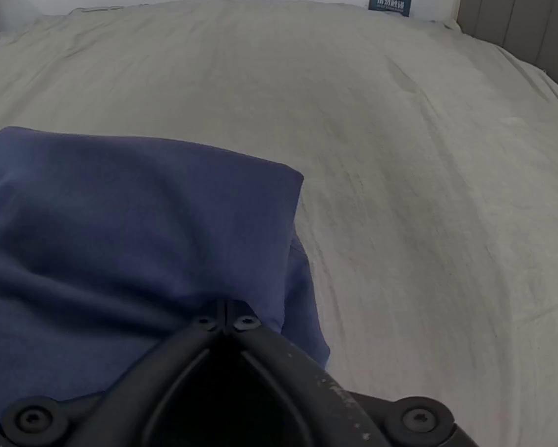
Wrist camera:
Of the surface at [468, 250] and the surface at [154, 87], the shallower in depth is the surface at [468, 250].
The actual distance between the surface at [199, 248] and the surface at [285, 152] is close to 4.4 inches.
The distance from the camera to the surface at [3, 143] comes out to 4.1 inches.
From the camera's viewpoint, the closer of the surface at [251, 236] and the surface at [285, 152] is the surface at [251, 236].
